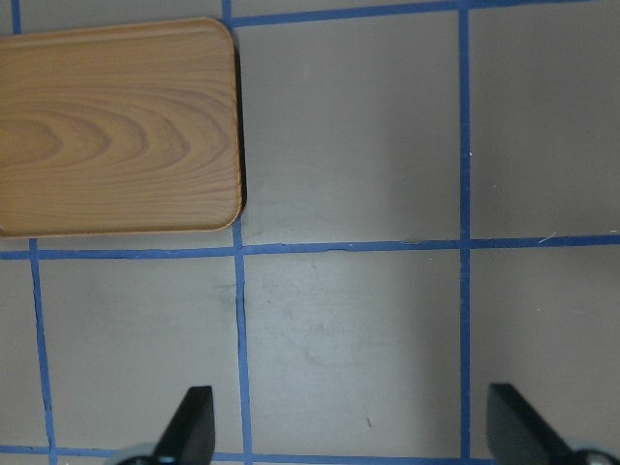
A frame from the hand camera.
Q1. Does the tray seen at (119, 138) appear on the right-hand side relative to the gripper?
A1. No

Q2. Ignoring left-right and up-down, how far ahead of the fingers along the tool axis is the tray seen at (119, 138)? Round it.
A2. 35 centimetres

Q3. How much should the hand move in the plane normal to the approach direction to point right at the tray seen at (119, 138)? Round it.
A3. 22 centimetres left, then 13 centimetres up

